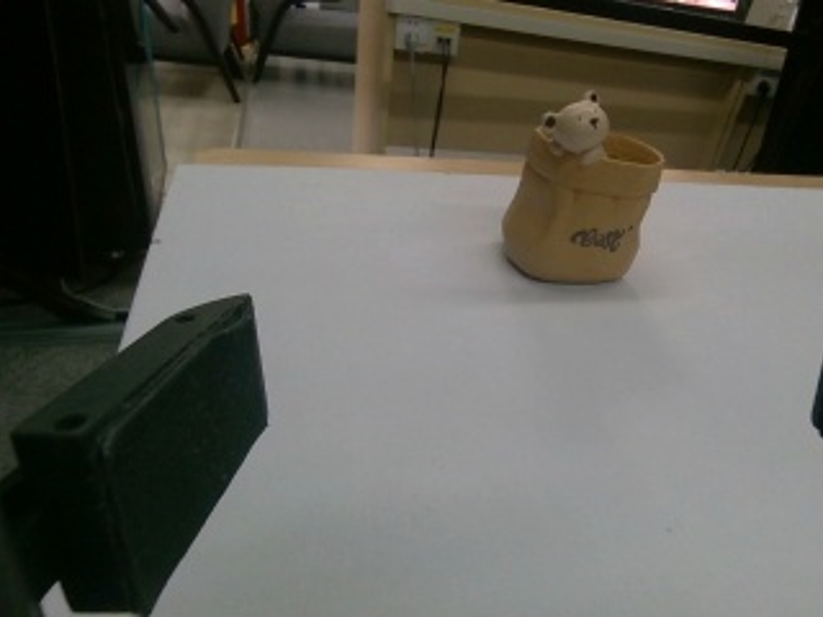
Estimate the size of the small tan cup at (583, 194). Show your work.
True span ≈ 9.4 cm
Edges: (555, 280), (609, 119)
Span in the image = √((609 - 555)² + (280 - 119)²) = 170 px
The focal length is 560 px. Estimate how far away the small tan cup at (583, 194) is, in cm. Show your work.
Depth = focal length · true span / span in the image = 560 · 9.4 / 170 = 31.0 cm
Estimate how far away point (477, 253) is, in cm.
36.1
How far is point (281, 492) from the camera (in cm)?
18.6
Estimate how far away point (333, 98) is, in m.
3.416
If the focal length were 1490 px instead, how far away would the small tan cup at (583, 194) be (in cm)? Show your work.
Depth = focal length · true span / span in the image = 1490 · 9.4 / 170 = 82.4 cm
